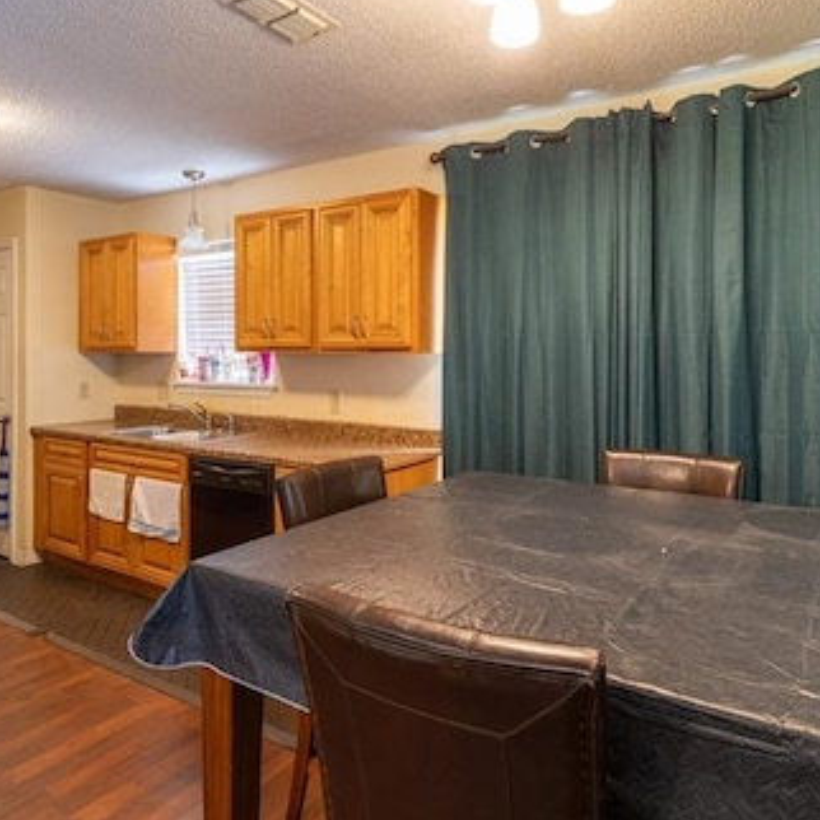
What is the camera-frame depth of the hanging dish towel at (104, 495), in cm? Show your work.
Edge pixels: (108, 470), (108, 521)
True size parallel to the image plane ≈ 29.7 cm
Size in the image = 521 − 470 = 51 px
Focal length ≈ 660 px
Depth = focal length × true size / size in the image = 660 × 29.7 / 51 = 384.4 cm
